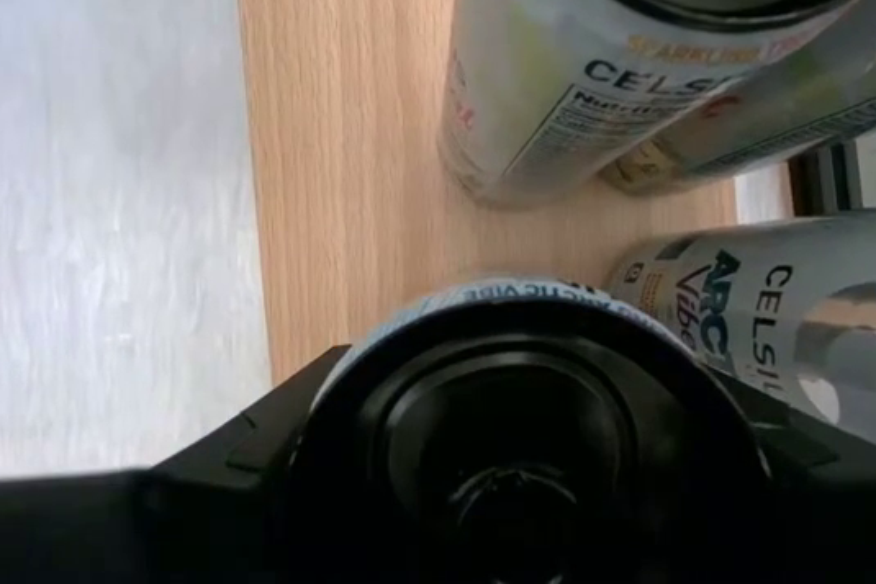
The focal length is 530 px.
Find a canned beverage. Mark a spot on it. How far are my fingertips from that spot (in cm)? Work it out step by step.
Where the fingertips would meet: pixel (495, 378), depth ≈ 10.9 cm
Canned beverage: pixel (528, 431), depth ≈ 7.6 cm
Forward = object depth − fingertip depth = 7.6 − 10.9 = -3.3 cm
Right of the fingertips ≈ 0.1 cm
Down from the fingertips ≈ 0.2 cm
Distance = √(forward² + right² + down²) = √((-3.3)² + 0.1² + 0.2²) = 3.3 cm
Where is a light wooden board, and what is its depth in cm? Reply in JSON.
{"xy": [374, 231], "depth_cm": 21.3}
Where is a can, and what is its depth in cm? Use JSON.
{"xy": [582, 69], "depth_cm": 7.9}
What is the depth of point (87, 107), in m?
0.251
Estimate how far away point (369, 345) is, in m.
0.073
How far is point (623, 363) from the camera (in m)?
0.073
